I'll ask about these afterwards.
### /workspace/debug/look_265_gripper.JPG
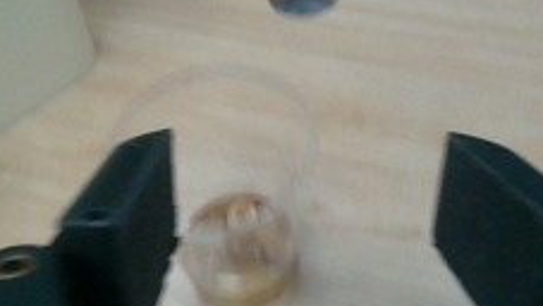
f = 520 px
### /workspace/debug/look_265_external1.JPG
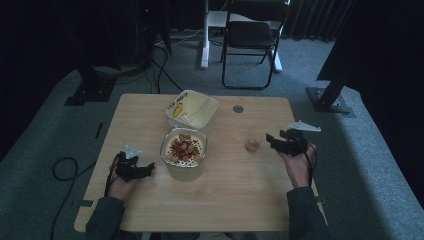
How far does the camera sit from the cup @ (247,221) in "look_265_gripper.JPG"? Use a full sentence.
The distance from the camera to the cup @ (247,221) in "look_265_gripper.JPG" is 9.4 in.
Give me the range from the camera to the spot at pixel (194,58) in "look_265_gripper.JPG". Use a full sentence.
The camera's distance to the spot at pixel (194,58) in "look_265_gripper.JPG" comes out to 13.3 in.
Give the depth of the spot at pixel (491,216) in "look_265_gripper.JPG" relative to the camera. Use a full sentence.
The spot at pixel (491,216) in "look_265_gripper.JPG" lies at roughly 3.3 in from the camera.
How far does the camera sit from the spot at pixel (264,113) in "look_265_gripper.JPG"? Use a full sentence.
Measured from the camera, the spot at pixel (264,113) in "look_265_gripper.JPG" is 12.0 in away.
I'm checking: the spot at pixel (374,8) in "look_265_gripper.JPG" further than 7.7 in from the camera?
yes
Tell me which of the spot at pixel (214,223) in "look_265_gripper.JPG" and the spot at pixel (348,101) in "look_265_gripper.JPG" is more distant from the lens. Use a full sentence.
Of the spot at pixel (214,223) in "look_265_gripper.JPG" and the spot at pixel (348,101) in "look_265_gripper.JPG", the one sitting further away is the spot at pixel (348,101) in "look_265_gripper.JPG".
